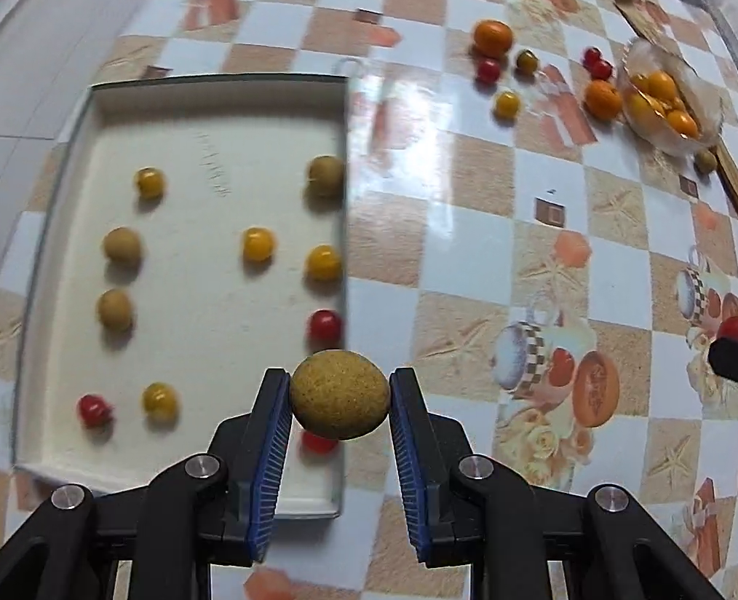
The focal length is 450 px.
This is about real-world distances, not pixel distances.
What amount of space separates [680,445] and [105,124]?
52.6 centimetres

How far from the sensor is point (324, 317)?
0.265m

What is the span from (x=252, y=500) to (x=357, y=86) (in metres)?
0.337

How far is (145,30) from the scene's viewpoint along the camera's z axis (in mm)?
335

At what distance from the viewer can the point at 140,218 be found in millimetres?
284

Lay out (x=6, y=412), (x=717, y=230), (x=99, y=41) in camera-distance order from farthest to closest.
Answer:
(x=99, y=41), (x=717, y=230), (x=6, y=412)

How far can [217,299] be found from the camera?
10.80 inches

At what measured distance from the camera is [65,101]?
0.951m

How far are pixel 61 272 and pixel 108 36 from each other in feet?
4.021

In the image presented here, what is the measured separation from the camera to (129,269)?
27.3 cm

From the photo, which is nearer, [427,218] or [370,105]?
[427,218]

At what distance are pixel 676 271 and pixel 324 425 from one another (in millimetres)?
341

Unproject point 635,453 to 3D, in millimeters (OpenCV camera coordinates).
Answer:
(193, 113, 271)

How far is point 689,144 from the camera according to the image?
0.996 feet

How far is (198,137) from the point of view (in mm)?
304

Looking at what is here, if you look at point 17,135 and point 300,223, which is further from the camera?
point 17,135

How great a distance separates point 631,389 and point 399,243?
201 mm

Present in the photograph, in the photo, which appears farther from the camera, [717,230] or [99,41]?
[99,41]

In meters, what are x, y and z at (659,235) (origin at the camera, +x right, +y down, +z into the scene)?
(0.247, -0.049, 0.321)

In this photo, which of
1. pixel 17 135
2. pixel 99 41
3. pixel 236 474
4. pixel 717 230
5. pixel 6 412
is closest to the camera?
pixel 236 474

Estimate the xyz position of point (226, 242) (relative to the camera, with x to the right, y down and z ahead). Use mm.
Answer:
(-94, -37, 285)

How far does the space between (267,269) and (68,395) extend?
164 millimetres

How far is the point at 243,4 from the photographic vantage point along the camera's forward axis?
357 mm
